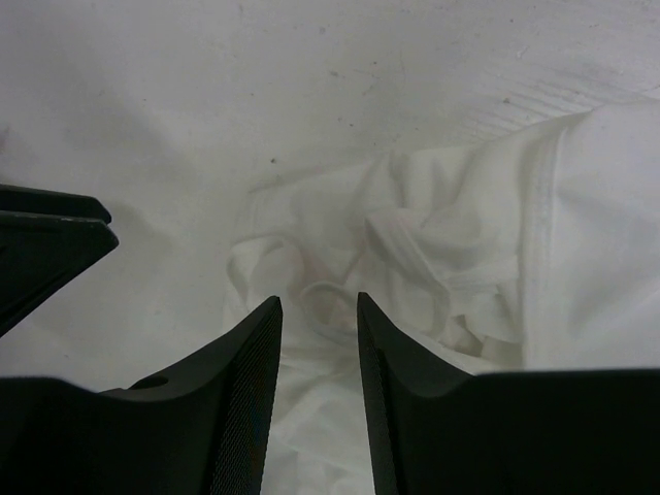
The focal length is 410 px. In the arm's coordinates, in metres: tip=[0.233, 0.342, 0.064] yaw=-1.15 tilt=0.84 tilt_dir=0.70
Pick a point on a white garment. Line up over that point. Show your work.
White garment: at (507, 250)
Going straight down, the gripper lands at: (344, 288)
Error right in the image ≈ 0.064 m
Error up in the image ≈ 0.020 m
Image right, in the arm's axes = (cos(yaw), sin(yaw)) = (cos(-1.15), sin(-1.15)) = (0.408, -0.913)
Image up, in the arm's axes = (-sin(yaw), cos(yaw)) = (0.913, 0.408)
Move = error right × image right + error up × image up = 0.064 × (0.408, -0.913) + 0.020 × (0.913, 0.408) = (0.044, -0.050) m
Goal = tip + move = (0.233, 0.342) + (0.044, -0.050) = (0.277, 0.292) m
Length of the move = √(0.044² + (-0.050)²) = 0.067 m
Lined up to begin with (within 0.02 m)? 0.067 ≥ 0.02, so no
